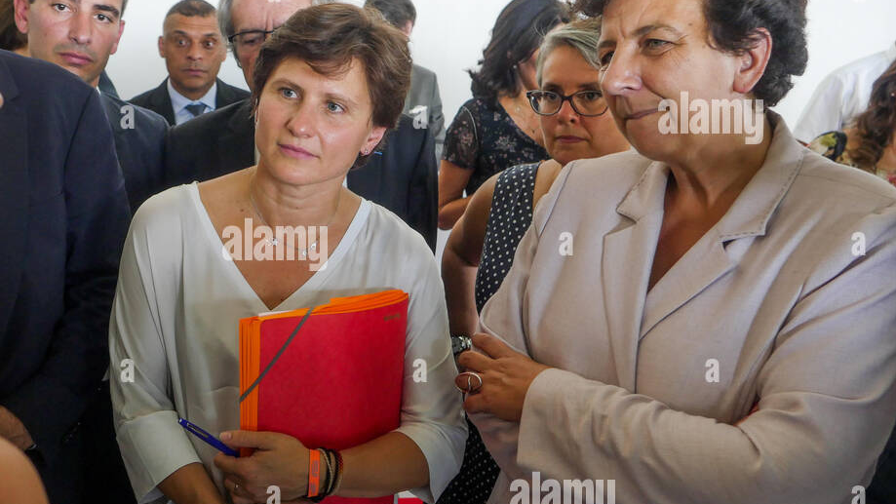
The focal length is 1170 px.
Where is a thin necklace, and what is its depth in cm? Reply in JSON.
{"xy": [273, 228], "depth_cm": 154.0}
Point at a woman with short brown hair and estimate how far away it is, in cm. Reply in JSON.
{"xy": [197, 364], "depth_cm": 147.9}
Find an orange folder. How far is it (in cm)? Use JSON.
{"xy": [326, 381], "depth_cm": 138.2}
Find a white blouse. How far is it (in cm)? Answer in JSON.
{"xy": [204, 393], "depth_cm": 147.8}
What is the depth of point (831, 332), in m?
1.170
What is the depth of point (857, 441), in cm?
116.6
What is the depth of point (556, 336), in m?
1.359
